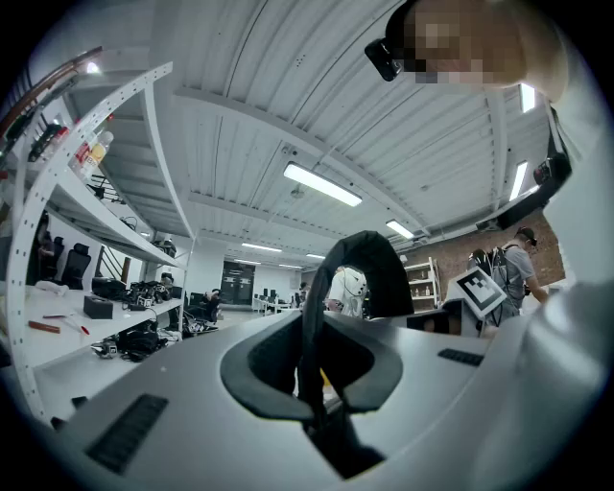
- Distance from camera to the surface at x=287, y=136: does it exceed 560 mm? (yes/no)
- yes
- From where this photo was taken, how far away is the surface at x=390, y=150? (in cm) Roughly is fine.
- 152 cm
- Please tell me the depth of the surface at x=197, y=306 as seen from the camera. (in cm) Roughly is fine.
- 295 cm
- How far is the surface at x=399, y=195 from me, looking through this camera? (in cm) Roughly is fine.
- 237 cm
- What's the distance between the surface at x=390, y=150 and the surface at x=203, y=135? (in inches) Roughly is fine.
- 93 in
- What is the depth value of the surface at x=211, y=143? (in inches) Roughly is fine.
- 56 in
